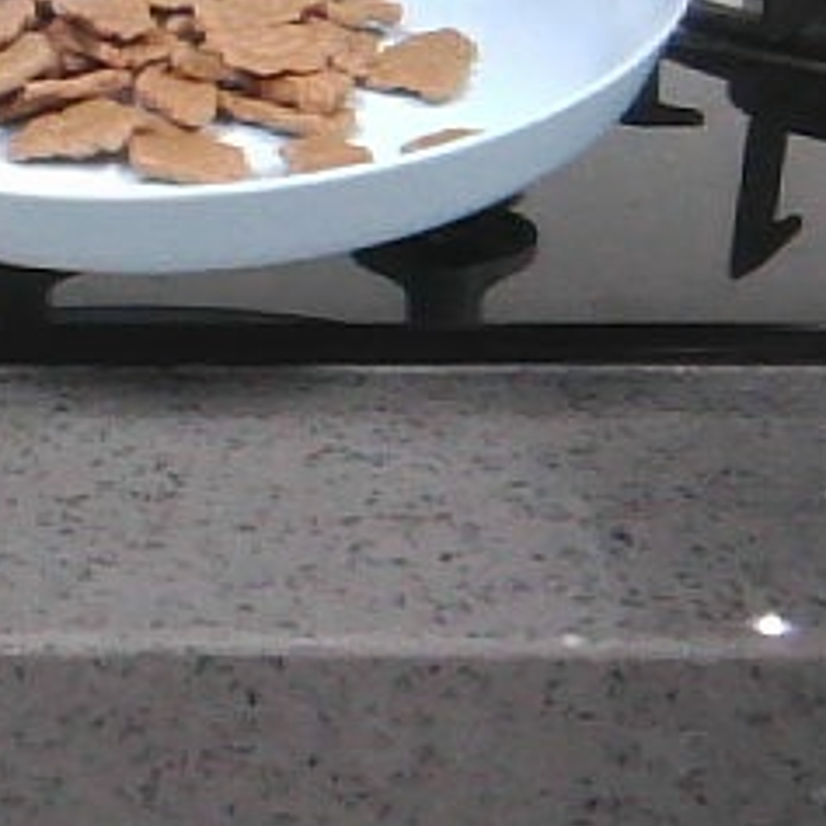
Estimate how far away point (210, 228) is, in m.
0.254
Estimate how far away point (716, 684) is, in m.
0.233
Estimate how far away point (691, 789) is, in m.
0.240
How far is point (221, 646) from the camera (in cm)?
23.4
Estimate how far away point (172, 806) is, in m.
0.242
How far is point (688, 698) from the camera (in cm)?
23.4
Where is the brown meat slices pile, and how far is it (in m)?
(214, 64), 0.302 m
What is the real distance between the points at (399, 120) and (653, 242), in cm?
21.1
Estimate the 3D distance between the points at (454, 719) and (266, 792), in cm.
2.9
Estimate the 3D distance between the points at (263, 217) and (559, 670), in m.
0.077
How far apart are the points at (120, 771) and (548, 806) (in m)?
0.060
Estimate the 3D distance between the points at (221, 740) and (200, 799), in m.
0.010
